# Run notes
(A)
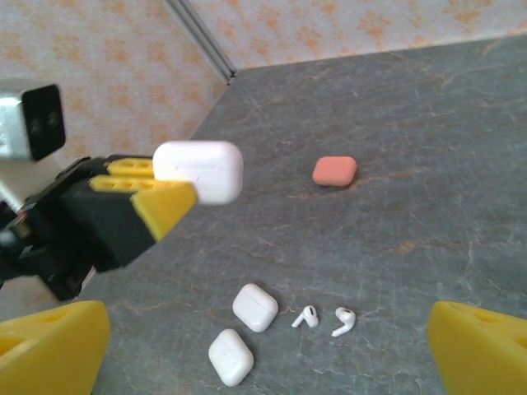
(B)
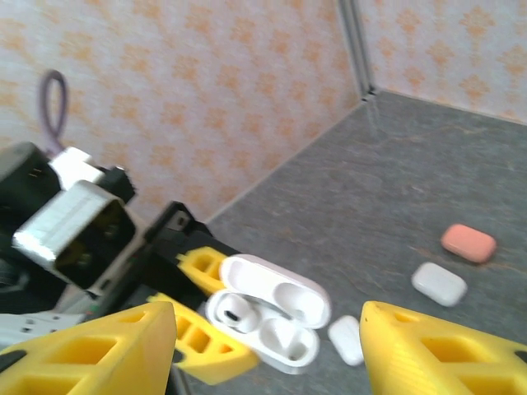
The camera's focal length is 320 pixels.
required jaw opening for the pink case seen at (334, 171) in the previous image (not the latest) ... 4.3 cm
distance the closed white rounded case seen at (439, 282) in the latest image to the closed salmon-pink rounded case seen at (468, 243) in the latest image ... 7.4 cm
